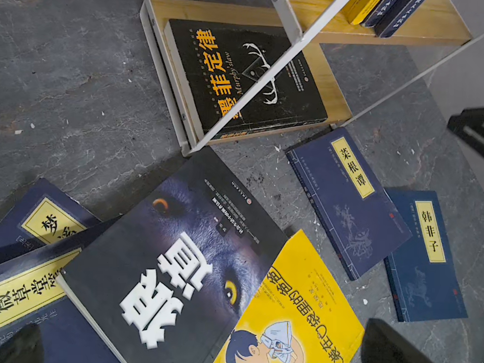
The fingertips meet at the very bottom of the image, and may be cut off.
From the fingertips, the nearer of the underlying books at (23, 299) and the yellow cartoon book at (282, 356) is the underlying books.
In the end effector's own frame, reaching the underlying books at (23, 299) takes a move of 5.5 inches left, 4.6 inches down and 4.7 inches forward.
